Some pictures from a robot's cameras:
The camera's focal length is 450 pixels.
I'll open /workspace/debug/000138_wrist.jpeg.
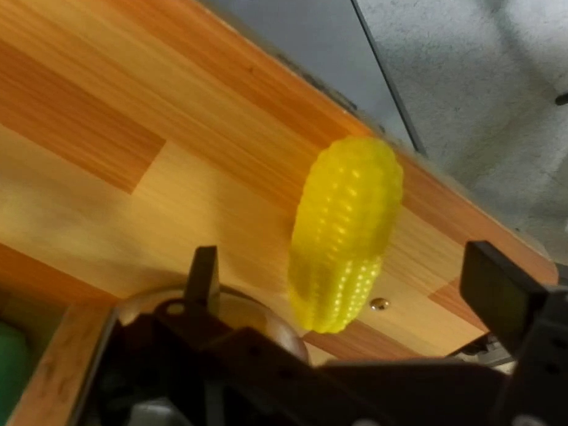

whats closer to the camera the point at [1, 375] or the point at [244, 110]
The point at [244, 110]

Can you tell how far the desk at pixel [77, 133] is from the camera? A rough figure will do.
Approximately 6 inches

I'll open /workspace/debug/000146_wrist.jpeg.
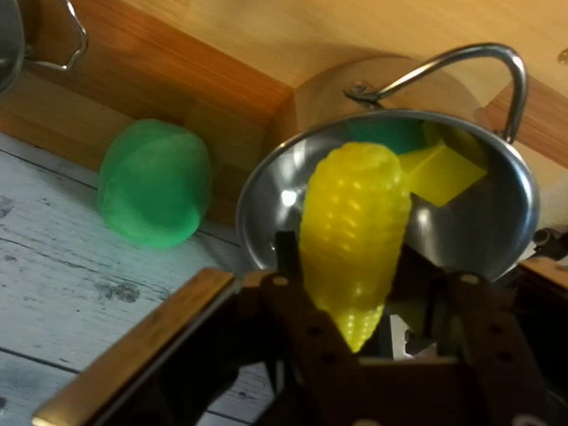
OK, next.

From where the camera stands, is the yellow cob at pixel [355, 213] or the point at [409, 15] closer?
The yellow cob at pixel [355, 213]

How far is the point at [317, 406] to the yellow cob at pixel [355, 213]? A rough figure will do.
Approximately 3 inches

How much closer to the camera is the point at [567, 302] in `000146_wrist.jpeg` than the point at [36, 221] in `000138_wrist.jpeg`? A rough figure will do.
3 inches

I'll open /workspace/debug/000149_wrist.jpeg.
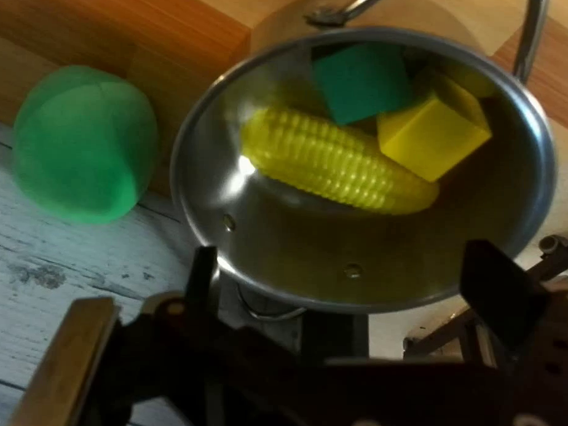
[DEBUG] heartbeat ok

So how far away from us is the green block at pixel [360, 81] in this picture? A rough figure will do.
Approximately 6 inches

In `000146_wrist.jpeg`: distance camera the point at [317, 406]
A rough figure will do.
Approximately 3 inches

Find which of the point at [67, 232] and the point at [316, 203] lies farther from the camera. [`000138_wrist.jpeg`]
The point at [67, 232]

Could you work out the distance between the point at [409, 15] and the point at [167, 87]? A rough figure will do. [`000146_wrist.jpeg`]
Approximately 5 inches

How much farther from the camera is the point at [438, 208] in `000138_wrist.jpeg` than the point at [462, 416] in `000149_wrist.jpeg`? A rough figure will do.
4 inches

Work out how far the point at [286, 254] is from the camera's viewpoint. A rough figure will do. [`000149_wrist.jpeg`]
Approximately 8 inches

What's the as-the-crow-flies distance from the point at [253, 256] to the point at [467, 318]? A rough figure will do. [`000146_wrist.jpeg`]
Approximately 5 inches

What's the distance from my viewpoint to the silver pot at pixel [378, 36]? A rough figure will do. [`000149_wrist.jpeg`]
Approximately 5 inches

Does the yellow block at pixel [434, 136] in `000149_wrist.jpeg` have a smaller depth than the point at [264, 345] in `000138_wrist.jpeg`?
No

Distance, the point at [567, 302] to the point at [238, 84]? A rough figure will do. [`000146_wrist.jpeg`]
Approximately 7 inches

